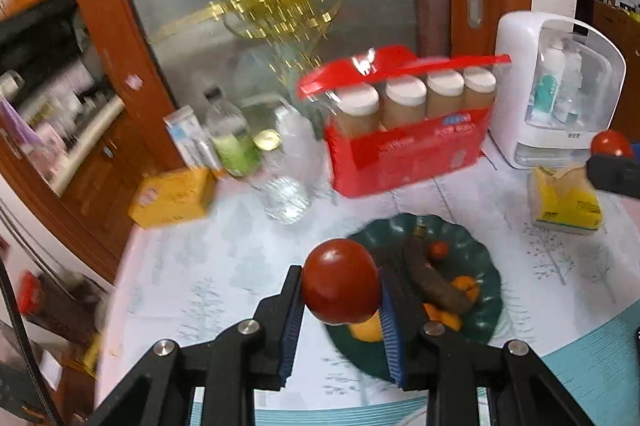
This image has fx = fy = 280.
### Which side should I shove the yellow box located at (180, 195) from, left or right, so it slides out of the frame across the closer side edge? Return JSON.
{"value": "right"}

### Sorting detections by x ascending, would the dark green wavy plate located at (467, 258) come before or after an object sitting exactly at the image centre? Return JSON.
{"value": "after"}

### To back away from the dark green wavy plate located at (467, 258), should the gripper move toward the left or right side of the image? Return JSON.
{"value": "left"}

